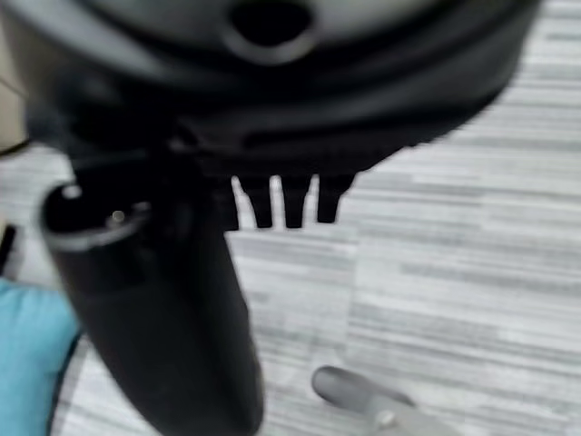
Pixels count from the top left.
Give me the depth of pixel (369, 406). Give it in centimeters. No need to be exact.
49 cm

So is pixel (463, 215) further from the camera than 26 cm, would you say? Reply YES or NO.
YES

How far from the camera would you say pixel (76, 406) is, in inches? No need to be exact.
24 in

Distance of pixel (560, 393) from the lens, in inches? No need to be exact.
18 in

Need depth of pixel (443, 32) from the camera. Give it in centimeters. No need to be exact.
4 cm

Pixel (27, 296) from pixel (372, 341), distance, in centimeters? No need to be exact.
74 cm

